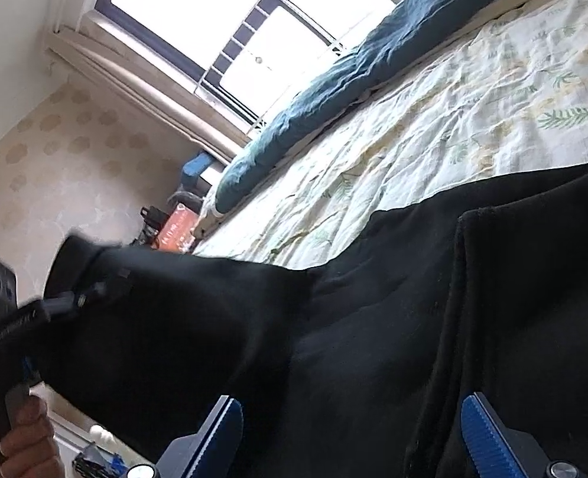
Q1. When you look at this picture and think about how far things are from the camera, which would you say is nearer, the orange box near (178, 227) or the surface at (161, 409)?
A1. The surface at (161, 409)

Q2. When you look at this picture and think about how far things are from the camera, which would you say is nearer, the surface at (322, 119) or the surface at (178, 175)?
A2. The surface at (322, 119)

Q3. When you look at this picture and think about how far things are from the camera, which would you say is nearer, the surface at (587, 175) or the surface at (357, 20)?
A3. The surface at (587, 175)

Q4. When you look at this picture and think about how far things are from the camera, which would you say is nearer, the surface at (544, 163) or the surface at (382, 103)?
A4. The surface at (544, 163)

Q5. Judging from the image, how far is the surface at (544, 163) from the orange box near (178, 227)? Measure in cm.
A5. Approx. 213.7 centimeters

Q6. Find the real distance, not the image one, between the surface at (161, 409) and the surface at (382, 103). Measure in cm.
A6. Approx. 64.9 centimeters

